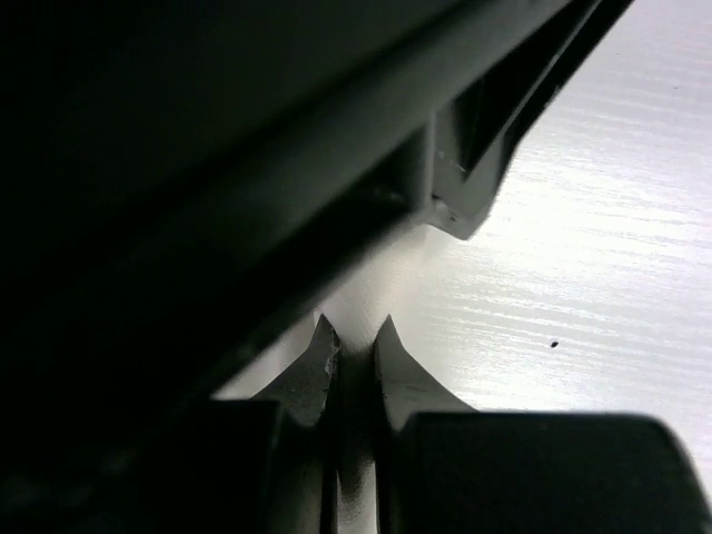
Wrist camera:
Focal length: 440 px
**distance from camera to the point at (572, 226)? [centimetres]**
Depth: 15.3 centimetres.

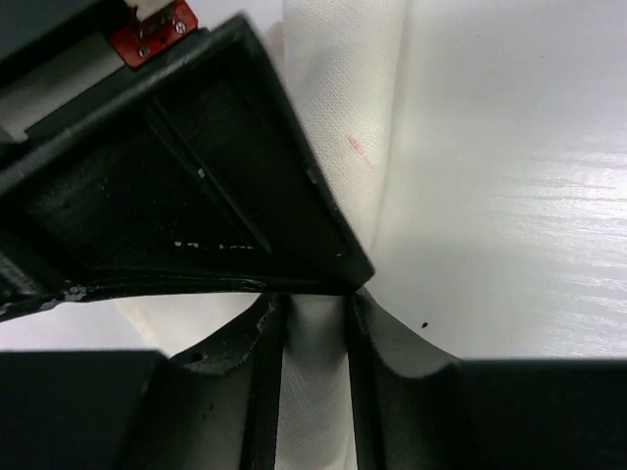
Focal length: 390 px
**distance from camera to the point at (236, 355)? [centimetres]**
Depth: 7.8 centimetres.

